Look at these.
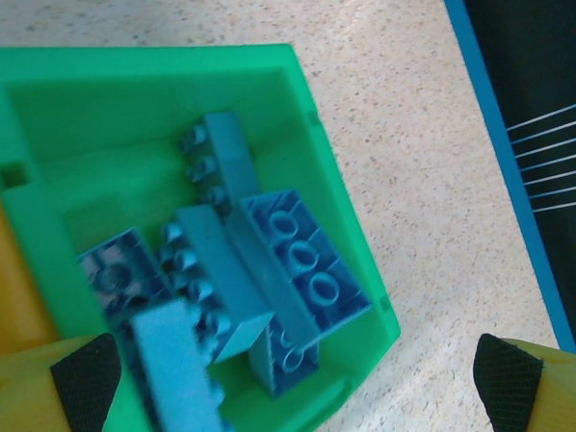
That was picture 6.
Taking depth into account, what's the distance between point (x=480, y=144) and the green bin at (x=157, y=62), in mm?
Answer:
383 mm
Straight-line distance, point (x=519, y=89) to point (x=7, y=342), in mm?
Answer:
541 mm
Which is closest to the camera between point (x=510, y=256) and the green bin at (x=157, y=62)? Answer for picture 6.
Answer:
the green bin at (x=157, y=62)
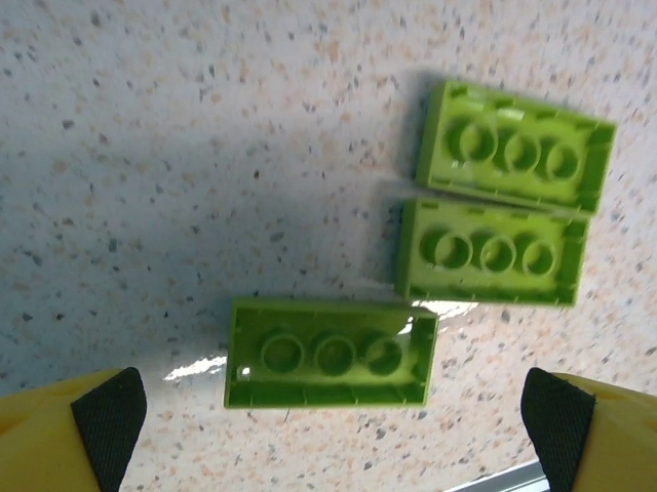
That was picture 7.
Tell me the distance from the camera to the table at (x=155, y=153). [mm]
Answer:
114 mm
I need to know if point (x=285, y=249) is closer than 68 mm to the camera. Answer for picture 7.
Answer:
no
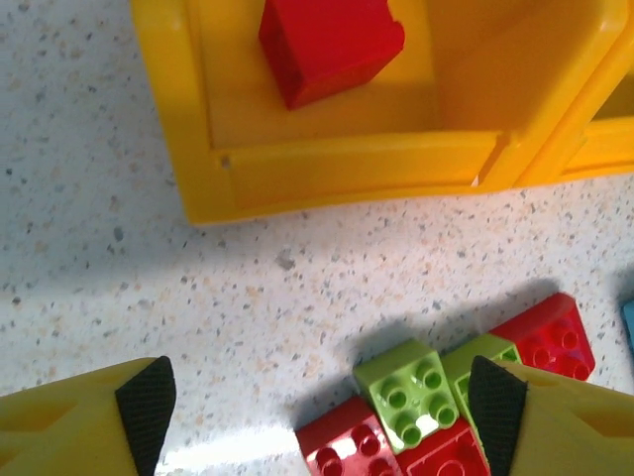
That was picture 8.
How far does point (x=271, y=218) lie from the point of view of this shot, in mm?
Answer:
157 mm
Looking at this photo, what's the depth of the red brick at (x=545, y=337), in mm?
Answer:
167 mm
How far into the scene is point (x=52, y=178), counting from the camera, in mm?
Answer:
138 mm
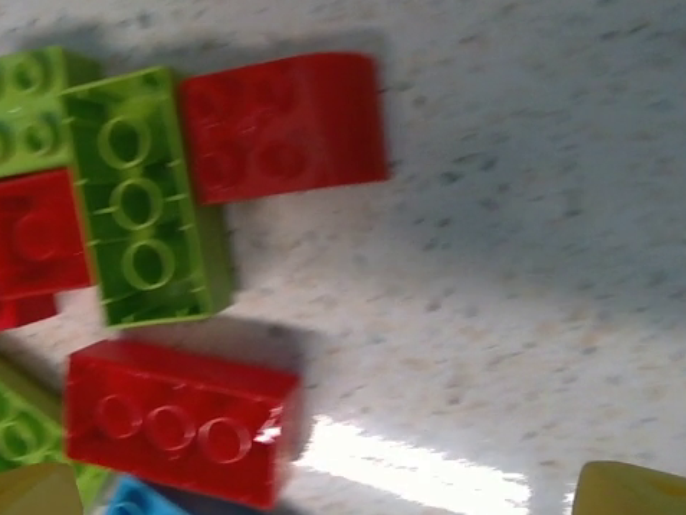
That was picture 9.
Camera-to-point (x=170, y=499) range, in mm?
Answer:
157 mm
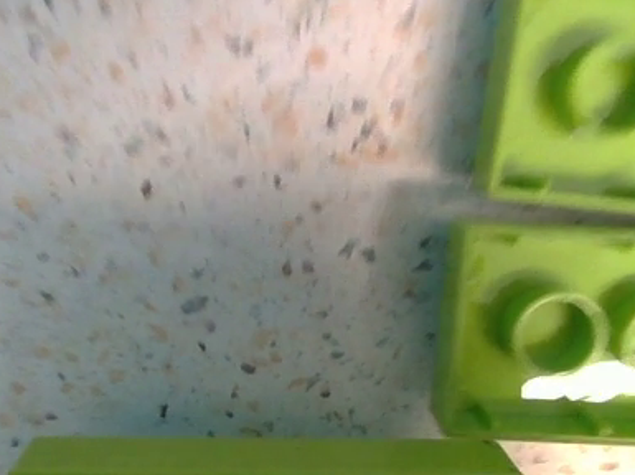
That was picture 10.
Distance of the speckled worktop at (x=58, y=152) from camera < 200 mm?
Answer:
yes
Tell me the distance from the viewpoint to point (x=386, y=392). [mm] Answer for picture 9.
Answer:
160 mm
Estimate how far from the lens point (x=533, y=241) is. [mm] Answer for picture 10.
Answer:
97 mm
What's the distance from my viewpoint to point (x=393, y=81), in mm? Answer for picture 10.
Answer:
101 mm
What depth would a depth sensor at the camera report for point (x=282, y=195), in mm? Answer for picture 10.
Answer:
102 mm
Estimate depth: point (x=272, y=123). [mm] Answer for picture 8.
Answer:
153 mm
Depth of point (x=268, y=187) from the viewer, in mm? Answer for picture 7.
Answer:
122 mm
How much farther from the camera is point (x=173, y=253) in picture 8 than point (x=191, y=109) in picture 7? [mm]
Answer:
34 mm
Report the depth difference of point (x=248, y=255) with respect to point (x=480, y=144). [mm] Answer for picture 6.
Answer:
-252 mm
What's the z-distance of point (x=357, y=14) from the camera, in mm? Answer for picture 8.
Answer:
128 mm
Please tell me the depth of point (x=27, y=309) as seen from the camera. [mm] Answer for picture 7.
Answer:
112 mm
